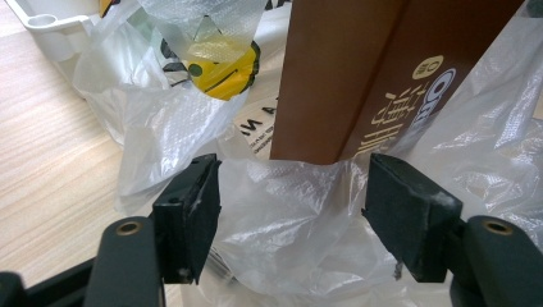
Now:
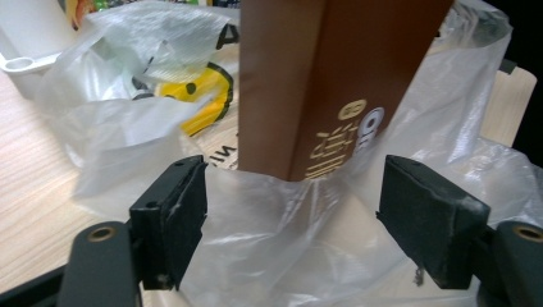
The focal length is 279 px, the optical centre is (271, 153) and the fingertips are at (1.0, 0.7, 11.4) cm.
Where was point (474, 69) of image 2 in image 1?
[532, 46]
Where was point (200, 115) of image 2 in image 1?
[224, 87]
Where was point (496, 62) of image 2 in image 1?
out of view
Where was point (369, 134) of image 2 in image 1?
[433, 102]
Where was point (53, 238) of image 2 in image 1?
[78, 205]
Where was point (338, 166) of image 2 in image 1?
[393, 137]
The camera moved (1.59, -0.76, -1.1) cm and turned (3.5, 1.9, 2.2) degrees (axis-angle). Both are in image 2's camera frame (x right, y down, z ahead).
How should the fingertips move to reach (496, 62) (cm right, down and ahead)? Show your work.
Same point in image 1: out of view, so can't triangulate
Estimated depth ~ 20.0 cm
Right of the camera ~ 16.3 cm
Down from the camera ~ -6.7 cm
Offset = (right, down, depth) - fingertips = (16.3, -6.7, 20.0) - (1.0, 0.7, 11.4) = (15.3, -7.4, 8.6) cm
Would the fingertips close on that exact spot? no
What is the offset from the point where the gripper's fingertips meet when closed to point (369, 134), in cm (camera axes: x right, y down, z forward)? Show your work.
Same point in image 1: (433, 102)
Lens distortion: small
With the camera's turn undone = (433, 102) rotated by (-3.5, -1.9, -2.2) degrees = (418, 114)
Shift in x = 418 - 369 = 49 px
Pixels from centre = 418 - 271 = 147 px
Depth = (focal length * move right - pixels from centre * move ahead) / shift = (279 * 1.59 - 147 * (-1.1)) / 49 = (443.61 - (-161.7)) / 49 = 605.31 / 49 = 12.4 cm
Right of the camera = (x - centre x) * depth / focal length = (369 - 271) * 12.4 / 279 = 4.4 cm
Down from the camera = (y - centre y) * depth / focal length = (134 - 153) * 12.4 / 279 = -0.8 cm
Offset = (right, down, depth) - fingertips = (4.4, -0.8, 12.4) - (1.0, 0.7, 11.4) = (3.4, -1.5, 1.0) cm
Would the fingertips close on that exact spot? maybe
